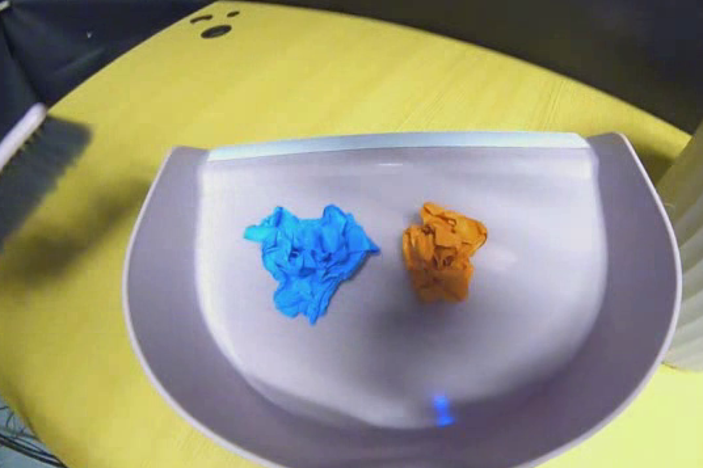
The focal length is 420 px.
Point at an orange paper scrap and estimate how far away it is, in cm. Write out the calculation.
Location: (442, 249)
Opposite edges: (402, 243), (474, 267)
Size in the image = sqrt((474 - 402)^2 + (267 - 243)^2) = 76 px
Real size ≈ 3.0 cm
Depth = focal length * real size / size in the image = 420 * 3.0 / 76 = 16.6 cm
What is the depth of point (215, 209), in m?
0.170
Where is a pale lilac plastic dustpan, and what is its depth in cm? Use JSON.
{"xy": [403, 312], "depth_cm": 15.6}
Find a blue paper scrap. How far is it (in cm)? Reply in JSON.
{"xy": [308, 257], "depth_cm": 16.2}
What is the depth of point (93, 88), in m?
0.319
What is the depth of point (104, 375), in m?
0.192
